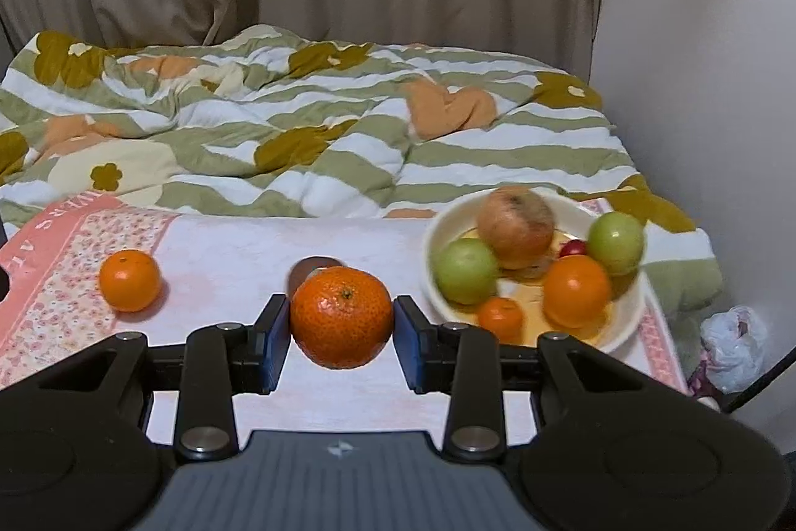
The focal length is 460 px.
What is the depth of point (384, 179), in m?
0.795
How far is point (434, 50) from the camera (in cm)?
129.1
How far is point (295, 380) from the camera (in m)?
0.317
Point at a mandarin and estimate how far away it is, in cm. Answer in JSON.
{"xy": [342, 323], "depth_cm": 12.8}
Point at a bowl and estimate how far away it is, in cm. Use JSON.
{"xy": [624, 334], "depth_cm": 28.5}
